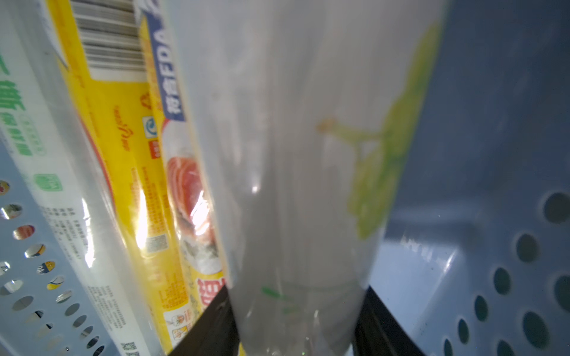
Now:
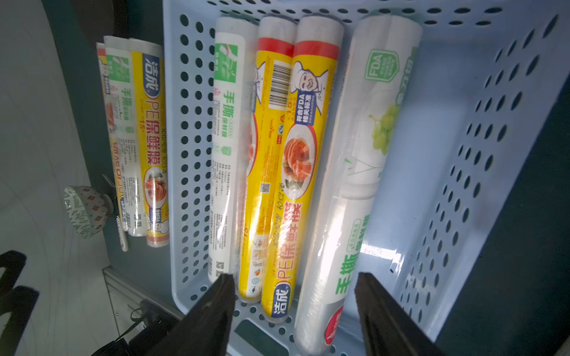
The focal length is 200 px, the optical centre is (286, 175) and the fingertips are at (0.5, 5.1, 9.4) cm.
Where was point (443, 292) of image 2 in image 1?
out of view
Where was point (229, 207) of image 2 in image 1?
[106, 273]
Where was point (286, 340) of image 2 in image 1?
out of view
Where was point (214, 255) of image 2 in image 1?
[114, 336]
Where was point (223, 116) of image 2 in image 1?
[1, 110]
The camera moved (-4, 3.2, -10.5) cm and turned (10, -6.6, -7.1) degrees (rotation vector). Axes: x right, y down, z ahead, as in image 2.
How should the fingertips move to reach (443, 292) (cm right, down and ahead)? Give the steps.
Match in image 1: out of view, so can't triangulate
Estimated depth ≈ 12.1 cm
Right of the camera ≈ 9.5 cm
Down from the camera ≈ 6.7 cm
Offset = (right, down, depth) - fingertips = (9.5, 6.7, 12.1) - (0.5, 5.1, 9.4) = (9.0, 1.6, 2.7) cm
Is that point where the fingertips would close? no
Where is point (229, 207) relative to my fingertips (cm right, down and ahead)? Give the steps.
Match in image 1: (106, 273)
Lens distortion: small
Corrected for the turn = (106, 273) rotated by (-10, 6.6, 7.1) degrees = (118, 285)
Disparity in x = 118 - 229 = -111 px
Pixels from centre = 118 - 286 = -168 px
Depth = (focal length × move right - pixels from centre × move ahead) / disparity = (200 × (-4) - (-168) × (-10.5)) / (-111) = (-800 - 1764) / (-111) = -2564 / (-111) = 23.1 cm
Right of the camera ≈ -6.6 cm
Down from the camera ≈ 3.5 cm
Offset = (right, down, depth) - fingertips = (-6.6, 3.5, 23.1) - (0.5, 5.1, 9.4) = (-7.1, -1.6, 13.7) cm
Is that point where the fingertips would close? no
